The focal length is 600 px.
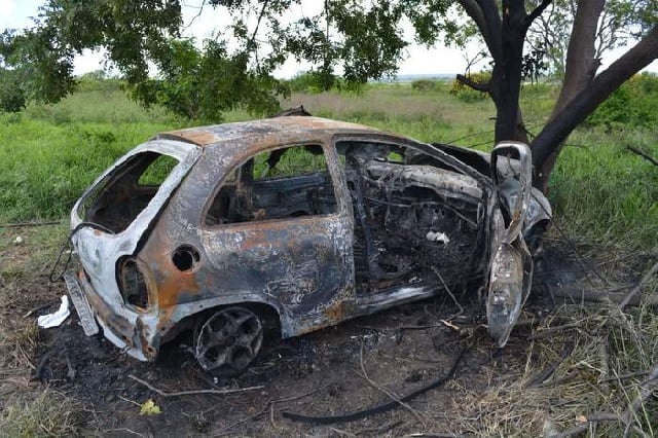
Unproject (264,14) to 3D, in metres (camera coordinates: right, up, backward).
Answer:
(-0.89, 2.83, -8.35)

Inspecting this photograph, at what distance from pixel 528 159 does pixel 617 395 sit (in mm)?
1661

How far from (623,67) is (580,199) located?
176cm

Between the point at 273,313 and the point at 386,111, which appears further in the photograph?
the point at 386,111

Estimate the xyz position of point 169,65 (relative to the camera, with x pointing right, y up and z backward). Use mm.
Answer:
(-2081, 2001, -7844)

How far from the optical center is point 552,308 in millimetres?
4848

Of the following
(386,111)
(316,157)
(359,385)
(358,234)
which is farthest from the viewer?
(386,111)

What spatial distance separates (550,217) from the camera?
5.09m

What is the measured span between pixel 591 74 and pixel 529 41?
1.05 metres

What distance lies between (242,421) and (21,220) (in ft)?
16.6

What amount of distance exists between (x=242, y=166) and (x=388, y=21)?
5.17 m

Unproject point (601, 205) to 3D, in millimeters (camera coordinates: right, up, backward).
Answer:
(3104, 158, -6852)

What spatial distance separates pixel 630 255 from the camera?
19.3ft

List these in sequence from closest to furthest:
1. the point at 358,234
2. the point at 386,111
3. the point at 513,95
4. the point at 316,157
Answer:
the point at 358,234 < the point at 513,95 < the point at 316,157 < the point at 386,111

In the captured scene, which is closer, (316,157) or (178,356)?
(178,356)

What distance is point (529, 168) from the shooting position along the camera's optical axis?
4258mm

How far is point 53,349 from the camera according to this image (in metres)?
4.39

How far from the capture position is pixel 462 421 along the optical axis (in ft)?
11.7

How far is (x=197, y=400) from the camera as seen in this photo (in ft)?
12.5

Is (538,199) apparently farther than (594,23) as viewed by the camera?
No

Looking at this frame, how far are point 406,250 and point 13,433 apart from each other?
10.0 ft

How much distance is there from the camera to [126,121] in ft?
51.3

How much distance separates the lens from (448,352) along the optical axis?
171 inches
